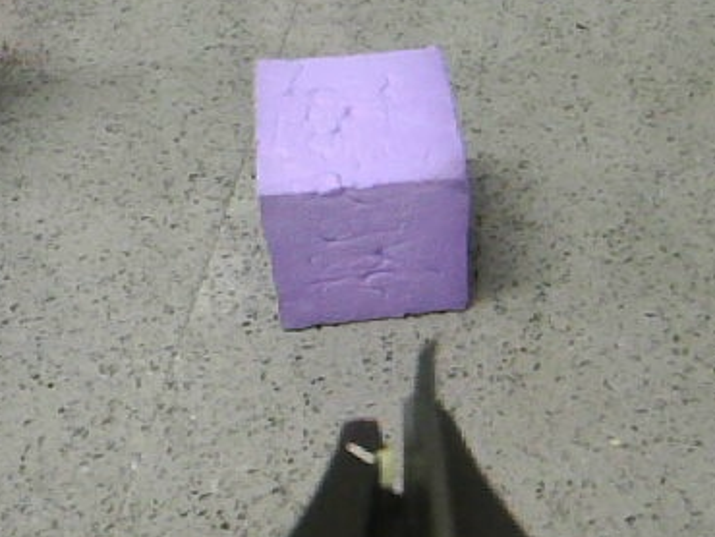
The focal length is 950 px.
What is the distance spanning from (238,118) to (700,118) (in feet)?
0.57

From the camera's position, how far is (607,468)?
26.0 centimetres

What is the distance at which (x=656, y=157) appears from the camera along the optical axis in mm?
337

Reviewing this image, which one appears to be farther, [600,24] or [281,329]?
[600,24]

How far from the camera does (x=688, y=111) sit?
35.2 cm

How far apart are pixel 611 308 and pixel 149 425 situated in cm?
14.4

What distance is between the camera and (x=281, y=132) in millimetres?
269

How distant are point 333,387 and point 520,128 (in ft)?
0.43

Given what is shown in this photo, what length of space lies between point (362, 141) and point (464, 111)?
0.349ft

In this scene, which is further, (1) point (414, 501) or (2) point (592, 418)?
(2) point (592, 418)

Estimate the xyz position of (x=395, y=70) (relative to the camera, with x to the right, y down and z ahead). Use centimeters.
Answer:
(1.1, -6.0, 28.6)

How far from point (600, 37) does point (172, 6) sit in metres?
0.19

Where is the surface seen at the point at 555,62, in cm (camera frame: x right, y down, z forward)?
(7.9, -8.2, 37.7)

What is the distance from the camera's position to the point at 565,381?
0.914 ft

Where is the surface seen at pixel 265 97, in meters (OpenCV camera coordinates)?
(-0.027, -0.051, 0.280)

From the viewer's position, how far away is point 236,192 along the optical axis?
34.1cm

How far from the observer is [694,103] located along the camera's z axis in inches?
13.94

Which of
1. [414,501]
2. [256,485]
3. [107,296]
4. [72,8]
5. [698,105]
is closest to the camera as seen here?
[414,501]

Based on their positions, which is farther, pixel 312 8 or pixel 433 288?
pixel 312 8

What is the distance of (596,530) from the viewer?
24.9cm

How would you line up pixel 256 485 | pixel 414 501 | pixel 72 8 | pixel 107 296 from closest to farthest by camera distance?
1. pixel 414 501
2. pixel 256 485
3. pixel 107 296
4. pixel 72 8

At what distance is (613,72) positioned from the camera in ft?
1.21

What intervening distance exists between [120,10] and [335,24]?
0.319ft
